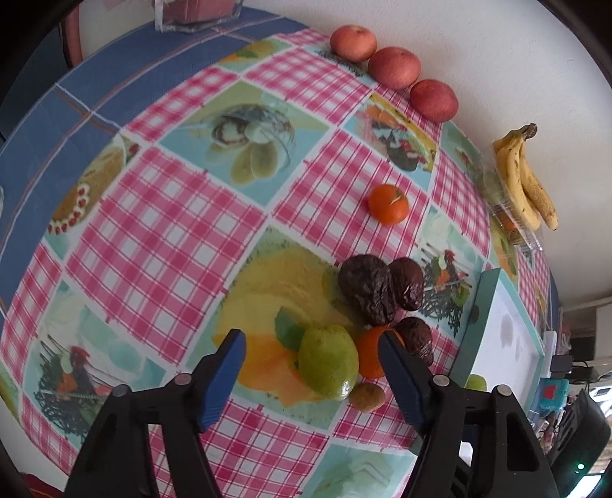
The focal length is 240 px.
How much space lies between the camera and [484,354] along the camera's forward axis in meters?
0.213

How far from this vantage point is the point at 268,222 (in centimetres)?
15.9

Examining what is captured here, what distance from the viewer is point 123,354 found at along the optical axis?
11.0 centimetres

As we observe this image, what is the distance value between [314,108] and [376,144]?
0.237 ft

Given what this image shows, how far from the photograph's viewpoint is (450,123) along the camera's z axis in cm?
29.8

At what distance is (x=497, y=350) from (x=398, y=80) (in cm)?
39.0

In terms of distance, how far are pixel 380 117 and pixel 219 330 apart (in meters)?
0.265

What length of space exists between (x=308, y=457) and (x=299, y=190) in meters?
0.205

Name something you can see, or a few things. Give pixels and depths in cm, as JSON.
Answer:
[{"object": "green fruit", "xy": [328, 362], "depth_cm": 12.5}, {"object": "checked cloth", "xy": [161, 215], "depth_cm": 13.5}, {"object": "orange", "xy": [369, 354], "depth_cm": 13.7}]

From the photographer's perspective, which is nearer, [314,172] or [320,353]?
[320,353]

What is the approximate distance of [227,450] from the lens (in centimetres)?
11.9

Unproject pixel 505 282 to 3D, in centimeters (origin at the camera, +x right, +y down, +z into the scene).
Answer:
(24.3, 1.6, 21.8)

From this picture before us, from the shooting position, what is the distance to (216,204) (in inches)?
5.89

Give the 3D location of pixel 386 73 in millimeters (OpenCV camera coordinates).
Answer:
(105, -269, 227)

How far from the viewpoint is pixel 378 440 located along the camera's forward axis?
15.6cm

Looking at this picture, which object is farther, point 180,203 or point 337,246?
point 337,246

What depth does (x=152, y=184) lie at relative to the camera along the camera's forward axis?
135 millimetres

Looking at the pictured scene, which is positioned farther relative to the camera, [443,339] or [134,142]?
[443,339]
